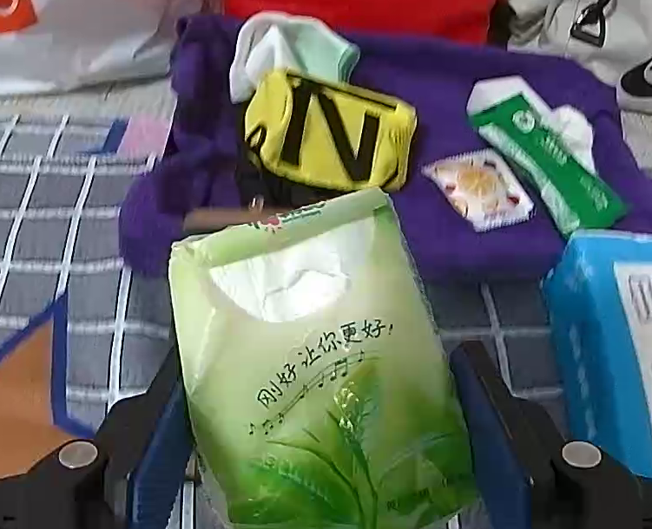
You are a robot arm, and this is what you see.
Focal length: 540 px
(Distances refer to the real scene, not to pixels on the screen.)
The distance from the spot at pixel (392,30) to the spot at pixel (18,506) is 0.422 m.
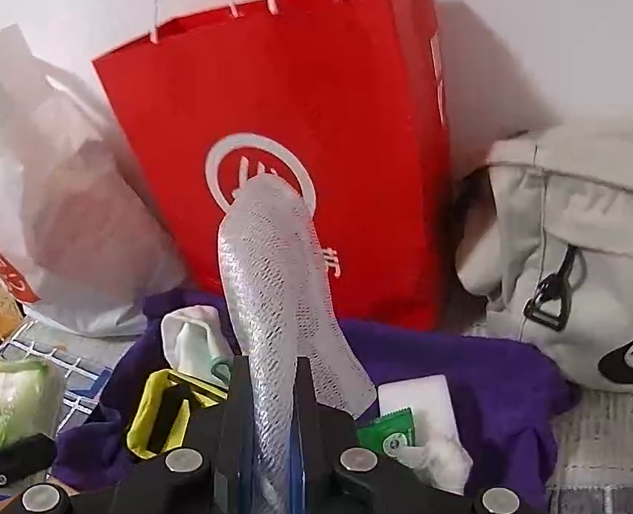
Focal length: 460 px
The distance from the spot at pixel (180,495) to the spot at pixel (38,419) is 0.175 m.
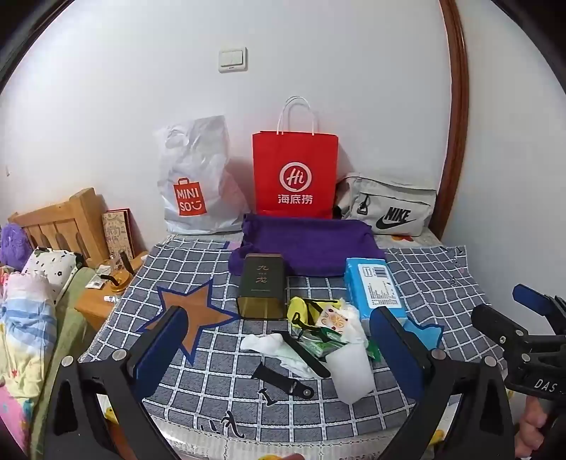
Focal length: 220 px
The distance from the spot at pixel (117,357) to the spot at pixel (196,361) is 0.281 m.
